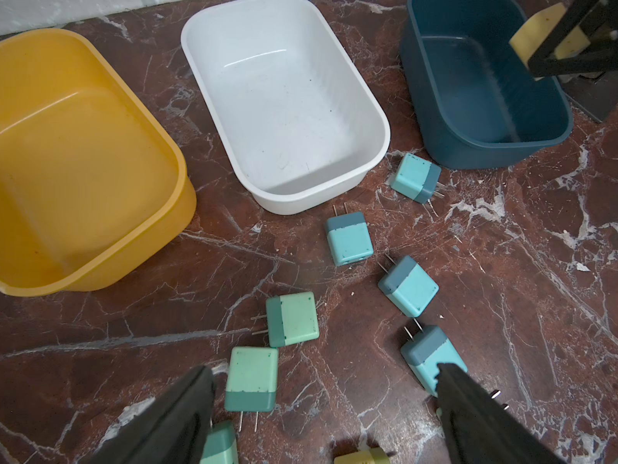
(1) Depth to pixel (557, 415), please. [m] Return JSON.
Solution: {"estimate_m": 0.246}
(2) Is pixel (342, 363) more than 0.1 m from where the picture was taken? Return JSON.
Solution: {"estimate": true}
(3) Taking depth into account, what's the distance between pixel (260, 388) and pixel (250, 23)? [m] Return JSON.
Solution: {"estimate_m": 0.381}
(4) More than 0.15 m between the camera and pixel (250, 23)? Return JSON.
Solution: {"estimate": true}
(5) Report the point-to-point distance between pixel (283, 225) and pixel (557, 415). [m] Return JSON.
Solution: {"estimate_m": 0.333}
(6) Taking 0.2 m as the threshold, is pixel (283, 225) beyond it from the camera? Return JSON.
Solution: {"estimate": true}
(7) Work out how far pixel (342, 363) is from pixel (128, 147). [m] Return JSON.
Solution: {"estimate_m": 0.325}
